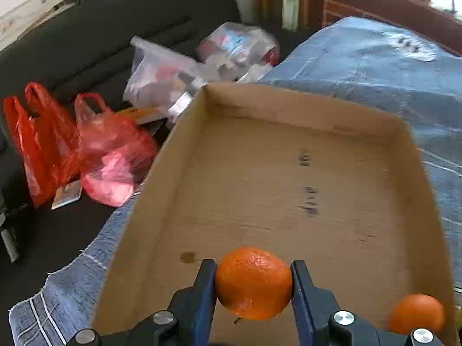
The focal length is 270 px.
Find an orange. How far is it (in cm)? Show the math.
Pixel: (252, 281)
Endpoints: (215, 283), (292, 283)
Span in the image = 292 - 215 = 77 px
Physical span ≈ 3.0 cm
Distance from the camera = focal length × physical span / span in the image = 270 × 3.0 / 77 = 10.5 cm
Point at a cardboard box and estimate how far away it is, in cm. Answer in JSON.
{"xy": [318, 179], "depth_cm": 21.6}
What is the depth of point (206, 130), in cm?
24.3
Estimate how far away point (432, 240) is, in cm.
16.4
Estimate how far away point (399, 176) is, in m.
0.222
